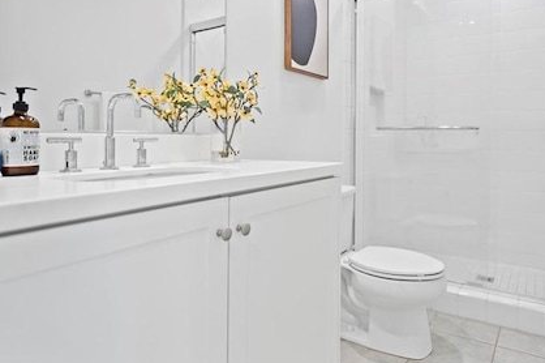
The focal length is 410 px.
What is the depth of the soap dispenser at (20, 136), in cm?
96.3
